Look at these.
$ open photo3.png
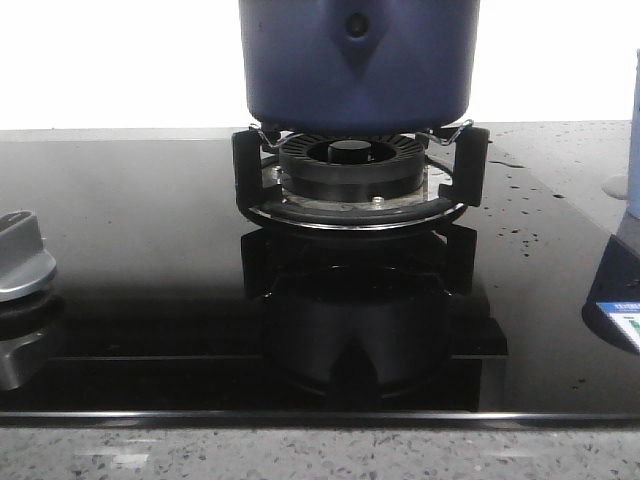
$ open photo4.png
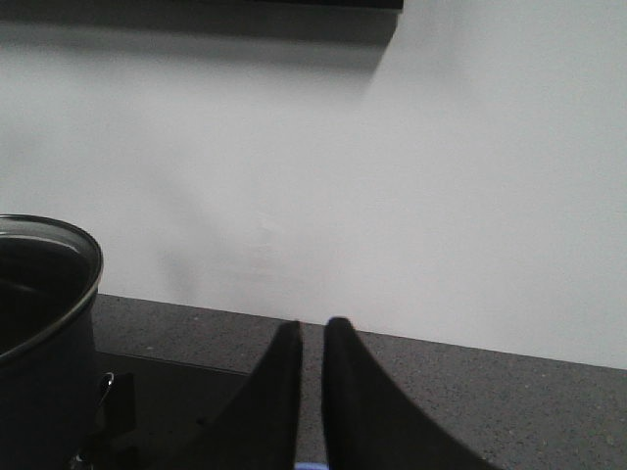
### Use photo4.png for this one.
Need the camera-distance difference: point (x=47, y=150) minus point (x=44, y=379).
~28.4 cm

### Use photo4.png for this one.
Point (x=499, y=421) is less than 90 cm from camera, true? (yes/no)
yes

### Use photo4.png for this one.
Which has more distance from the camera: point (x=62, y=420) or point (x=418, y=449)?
point (x=62, y=420)

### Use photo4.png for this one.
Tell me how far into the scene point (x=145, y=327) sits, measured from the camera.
~49.6 cm

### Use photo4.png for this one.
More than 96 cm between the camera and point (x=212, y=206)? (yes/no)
no

